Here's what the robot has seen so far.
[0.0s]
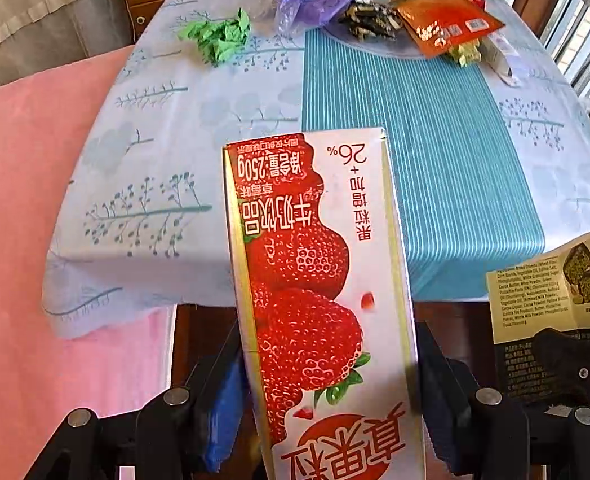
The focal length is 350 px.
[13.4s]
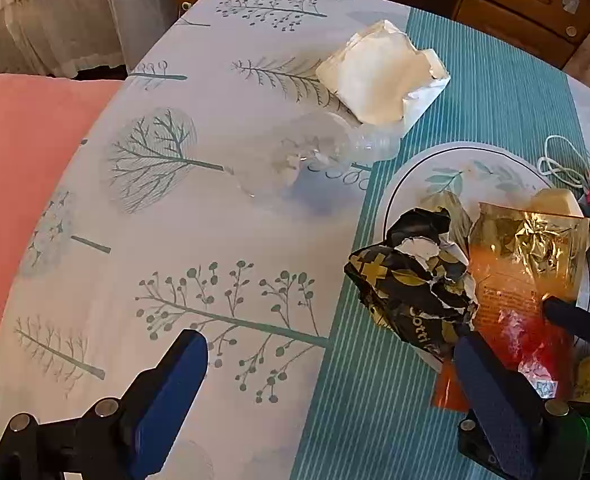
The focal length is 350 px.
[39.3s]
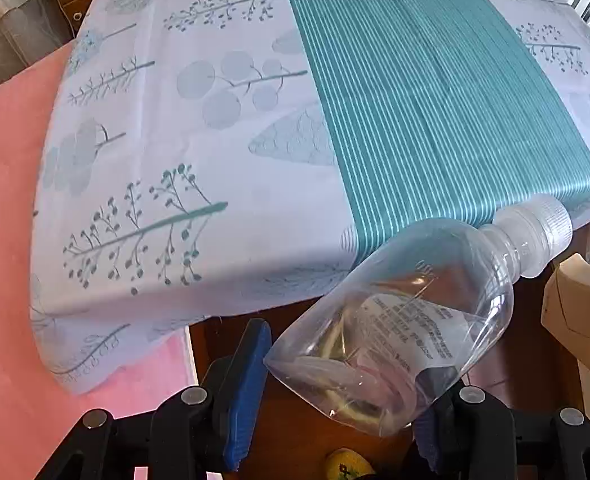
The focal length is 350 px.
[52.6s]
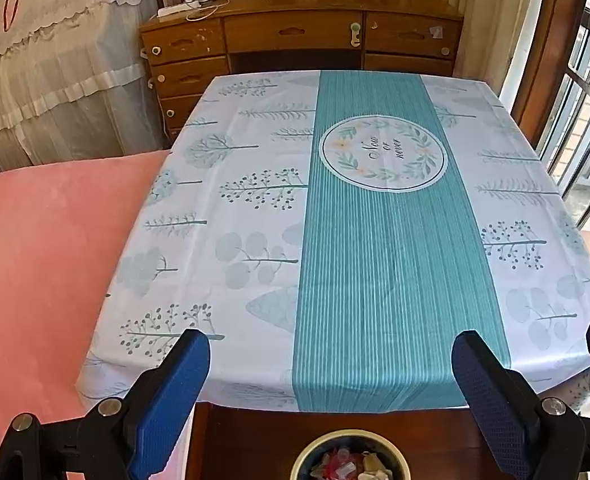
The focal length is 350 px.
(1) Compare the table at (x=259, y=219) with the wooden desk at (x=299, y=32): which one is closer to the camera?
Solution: table
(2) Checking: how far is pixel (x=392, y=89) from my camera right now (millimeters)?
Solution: 667
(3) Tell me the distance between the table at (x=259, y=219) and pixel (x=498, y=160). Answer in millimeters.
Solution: 404
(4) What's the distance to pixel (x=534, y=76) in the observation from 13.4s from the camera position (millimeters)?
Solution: 308
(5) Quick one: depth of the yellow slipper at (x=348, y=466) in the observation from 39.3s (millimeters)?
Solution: 675
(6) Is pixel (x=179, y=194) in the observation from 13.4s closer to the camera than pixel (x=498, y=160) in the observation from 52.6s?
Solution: Yes.
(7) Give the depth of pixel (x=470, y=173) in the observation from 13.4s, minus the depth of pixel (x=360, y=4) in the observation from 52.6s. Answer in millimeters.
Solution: -752
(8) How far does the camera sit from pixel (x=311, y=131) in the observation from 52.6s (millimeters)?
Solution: 578
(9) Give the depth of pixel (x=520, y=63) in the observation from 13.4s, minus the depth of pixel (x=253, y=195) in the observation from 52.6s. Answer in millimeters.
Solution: -171
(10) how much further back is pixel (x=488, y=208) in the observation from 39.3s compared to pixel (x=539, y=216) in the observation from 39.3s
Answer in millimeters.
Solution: 109
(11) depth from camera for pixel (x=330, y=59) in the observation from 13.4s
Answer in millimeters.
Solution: 233
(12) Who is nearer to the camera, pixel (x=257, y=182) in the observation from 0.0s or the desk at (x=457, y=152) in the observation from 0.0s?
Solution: pixel (x=257, y=182) in the observation from 0.0s
